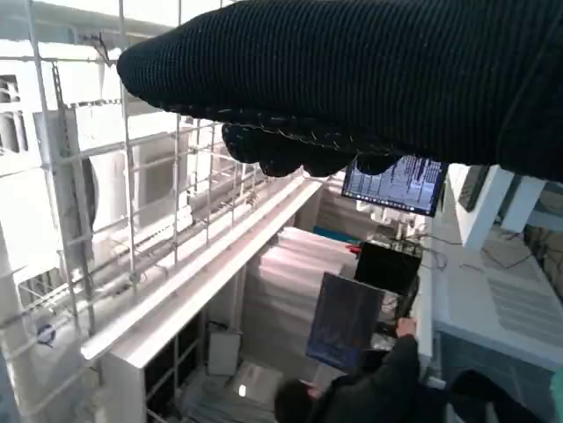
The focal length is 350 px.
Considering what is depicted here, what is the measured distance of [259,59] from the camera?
6.6cm

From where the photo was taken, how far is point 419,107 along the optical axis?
0.192 ft

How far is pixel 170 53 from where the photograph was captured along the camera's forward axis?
0.07m

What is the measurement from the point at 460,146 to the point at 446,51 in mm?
15

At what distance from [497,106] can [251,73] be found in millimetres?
42

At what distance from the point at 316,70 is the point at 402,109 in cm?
1.6

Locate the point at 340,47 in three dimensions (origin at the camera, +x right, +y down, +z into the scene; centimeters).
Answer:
(1.0, -2.8, 6.0)

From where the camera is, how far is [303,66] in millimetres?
63

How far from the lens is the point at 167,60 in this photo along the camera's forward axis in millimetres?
74

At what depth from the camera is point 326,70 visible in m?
0.06

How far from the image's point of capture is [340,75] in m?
0.06

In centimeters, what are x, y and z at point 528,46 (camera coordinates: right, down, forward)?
(3.5, -2.3, 4.9)

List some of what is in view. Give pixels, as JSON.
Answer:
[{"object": "person", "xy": [352, 397]}, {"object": "monitor", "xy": [396, 185]}]

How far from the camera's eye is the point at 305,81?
0.210 ft
